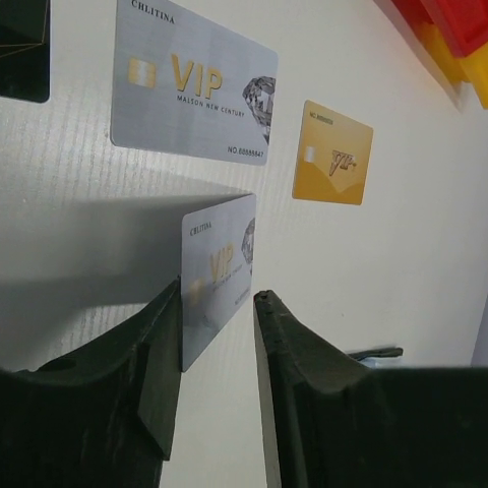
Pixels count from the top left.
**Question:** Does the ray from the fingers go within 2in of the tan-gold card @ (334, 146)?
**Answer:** Nope

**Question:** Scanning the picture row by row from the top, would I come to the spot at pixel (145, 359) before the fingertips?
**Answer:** Nope.

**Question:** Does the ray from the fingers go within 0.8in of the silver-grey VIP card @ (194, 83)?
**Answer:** Nope

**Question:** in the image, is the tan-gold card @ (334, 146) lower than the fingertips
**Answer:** Nope.

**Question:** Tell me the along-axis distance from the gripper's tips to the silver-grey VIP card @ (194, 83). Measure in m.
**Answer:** 0.07m forward.

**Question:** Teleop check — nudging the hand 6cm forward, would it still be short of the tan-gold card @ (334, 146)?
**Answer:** Yep

